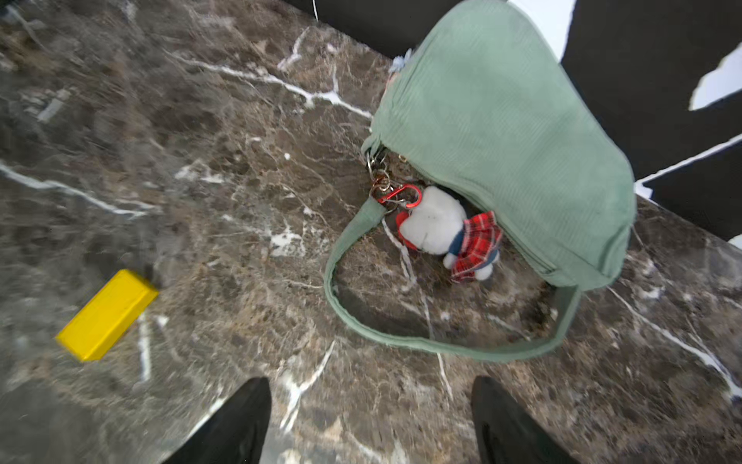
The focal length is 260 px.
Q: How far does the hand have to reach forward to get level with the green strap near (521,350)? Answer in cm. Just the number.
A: 9.5
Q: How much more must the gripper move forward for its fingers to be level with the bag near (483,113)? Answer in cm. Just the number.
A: 16.8
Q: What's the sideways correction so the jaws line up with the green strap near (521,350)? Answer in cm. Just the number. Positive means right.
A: 12.9
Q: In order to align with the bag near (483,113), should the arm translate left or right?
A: right
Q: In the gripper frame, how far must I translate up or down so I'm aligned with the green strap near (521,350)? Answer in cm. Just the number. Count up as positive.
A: -8.8
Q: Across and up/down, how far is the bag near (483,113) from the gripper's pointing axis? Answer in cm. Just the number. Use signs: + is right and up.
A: 9.2, 7.9
